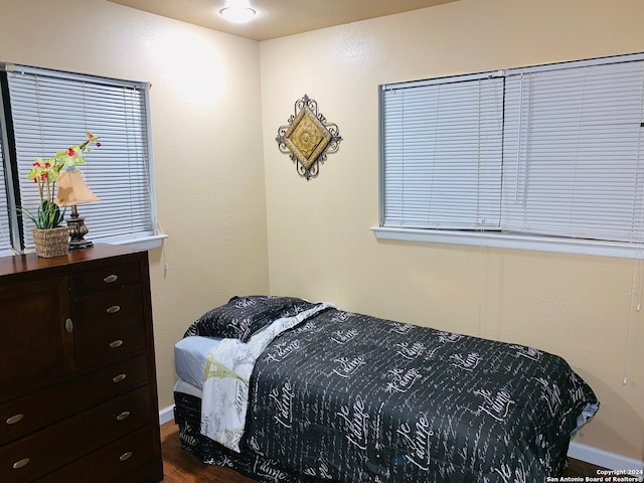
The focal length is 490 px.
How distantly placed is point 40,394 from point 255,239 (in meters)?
1.93

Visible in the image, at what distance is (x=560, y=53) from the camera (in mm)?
2492

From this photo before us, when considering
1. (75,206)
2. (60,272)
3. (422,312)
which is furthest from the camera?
(422,312)

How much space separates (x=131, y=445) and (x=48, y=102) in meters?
1.75

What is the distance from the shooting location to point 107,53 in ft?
8.81

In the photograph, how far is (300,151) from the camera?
3.50 metres

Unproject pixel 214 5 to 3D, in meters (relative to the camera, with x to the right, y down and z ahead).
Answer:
(-0.60, -1.31, 2.73)

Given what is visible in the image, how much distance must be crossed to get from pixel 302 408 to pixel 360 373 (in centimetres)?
31

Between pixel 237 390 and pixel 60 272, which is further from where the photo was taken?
pixel 237 390

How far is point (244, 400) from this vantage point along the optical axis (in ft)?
8.04

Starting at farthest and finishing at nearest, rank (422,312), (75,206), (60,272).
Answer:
(422,312) > (75,206) > (60,272)

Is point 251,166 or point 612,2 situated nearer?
point 612,2

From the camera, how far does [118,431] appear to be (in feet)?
7.61

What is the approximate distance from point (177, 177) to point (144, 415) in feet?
4.72

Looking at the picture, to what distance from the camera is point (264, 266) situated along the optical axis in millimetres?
3805

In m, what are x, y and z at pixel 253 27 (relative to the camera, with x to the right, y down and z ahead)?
(-0.45, -1.39, 3.21)

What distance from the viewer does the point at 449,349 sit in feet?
8.39

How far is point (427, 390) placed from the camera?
213cm

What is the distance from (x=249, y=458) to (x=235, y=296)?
4.12ft

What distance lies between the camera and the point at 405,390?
214cm

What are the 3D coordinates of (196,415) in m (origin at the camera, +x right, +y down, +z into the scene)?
(-0.69, 0.96, 2.72)

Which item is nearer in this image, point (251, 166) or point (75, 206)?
point (75, 206)

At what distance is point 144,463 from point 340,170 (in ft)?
6.86
